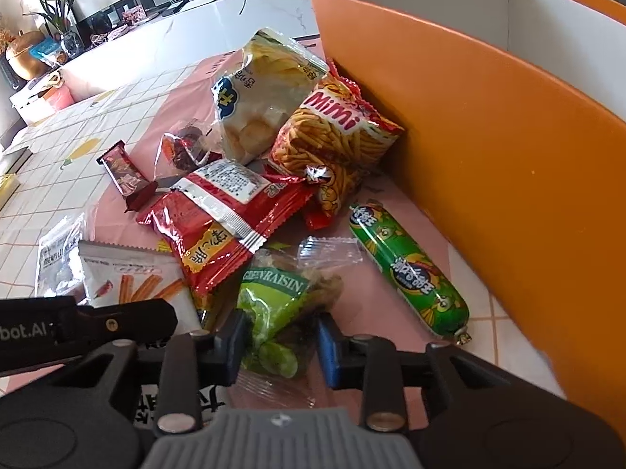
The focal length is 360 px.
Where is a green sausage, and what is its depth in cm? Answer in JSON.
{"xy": [406, 268], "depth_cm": 16.2}
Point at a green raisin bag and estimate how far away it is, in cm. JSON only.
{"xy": [274, 306], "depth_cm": 13.1}
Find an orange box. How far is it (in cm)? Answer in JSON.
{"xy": [525, 154], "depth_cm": 10.3}
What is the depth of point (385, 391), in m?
0.07
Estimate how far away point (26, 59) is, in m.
1.67
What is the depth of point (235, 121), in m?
0.27
